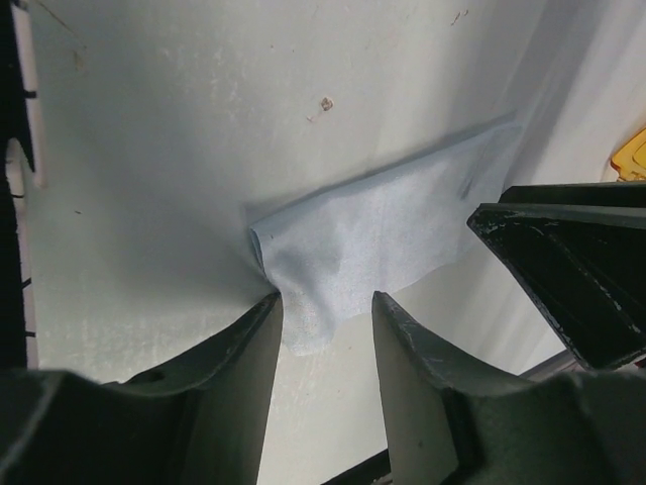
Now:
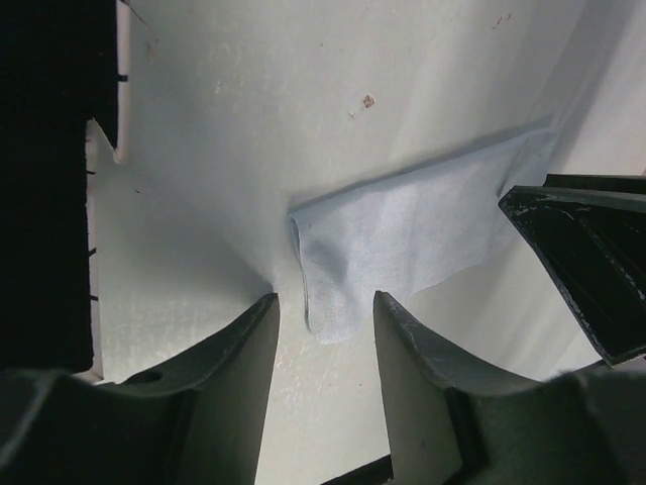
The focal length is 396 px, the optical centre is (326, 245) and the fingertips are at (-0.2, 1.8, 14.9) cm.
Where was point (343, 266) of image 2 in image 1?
[312, 275]
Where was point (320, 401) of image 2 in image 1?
[298, 412]
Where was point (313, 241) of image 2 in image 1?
[277, 252]
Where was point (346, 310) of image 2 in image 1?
[319, 320]
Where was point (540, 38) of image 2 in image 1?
[501, 34]
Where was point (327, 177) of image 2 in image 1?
[287, 185]
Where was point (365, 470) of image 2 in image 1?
[350, 474]
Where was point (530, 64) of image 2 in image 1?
[492, 59]
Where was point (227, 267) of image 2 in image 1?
[186, 284]
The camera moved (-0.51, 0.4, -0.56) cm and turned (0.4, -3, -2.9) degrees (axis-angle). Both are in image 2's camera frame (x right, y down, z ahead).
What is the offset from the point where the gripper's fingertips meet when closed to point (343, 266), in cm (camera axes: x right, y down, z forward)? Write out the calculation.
In image 1: (312, 275)
Lens distortion: small
Corrected for the turn = (312, 275) rotated by (-0.4, 3, 2.9) degrees = (331, 278)
Parallax in x = 331 - 343 = -12 px
Pixels from centre = 331 - 326 = 5 px
Depth = (focal length * move right - pixels from centre * move ahead) / parallax = (396 * (-0.51) - 5 * (-0.56)) / (-12) = (-201.96 - (-2.8)) / (-12) = -199.16 / (-12) = 16.6 cm
Right of the camera = (x - centre x) * depth / focal length = (343 - 326) * 16.6 / 396 = 0.7 cm
Down from the camera = (y - centre y) * depth / focal length = (266 - 245) * 16.6 / 396 = 0.9 cm
Offset = (right, down, depth) - fingertips = (0.7, 0.9, 16.6) - (-0.2, 1.8, 14.9) = (0.9, -0.9, 1.7) cm
If I closed now, would that point be between the fingertips? no
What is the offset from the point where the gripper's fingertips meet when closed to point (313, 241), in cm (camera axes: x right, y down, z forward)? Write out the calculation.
In image 1: (277, 252)
Lens distortion: small
Corrected for the turn = (277, 252) rotated by (-0.4, 3, 2.9) degrees = (298, 253)
Parallax in x = 298 - 313 = -15 px
Pixels from centre = 298 - 326 = -28 px
Depth = (focal length * move right - pixels from centre * move ahead) / parallax = (396 * (-0.51) - (-28) * (-0.56)) / (-15) = (-201.96 - 15.68) / (-15) = -217.64 / (-15) = 14.5 cm
Right of the camera = (x - centre x) * depth / focal length = (313 - 326) * 14.5 / 396 = -0.5 cm
Down from the camera = (y - centre y) * depth / focal length = (241 - 245) * 14.5 / 396 = -0.1 cm
Offset = (right, down, depth) - fingertips = (-0.5, -0.1, 14.5) - (-0.2, 1.8, 14.9) = (-0.3, -1.9, -0.4) cm
If I closed now, would that point be between the fingertips? maybe
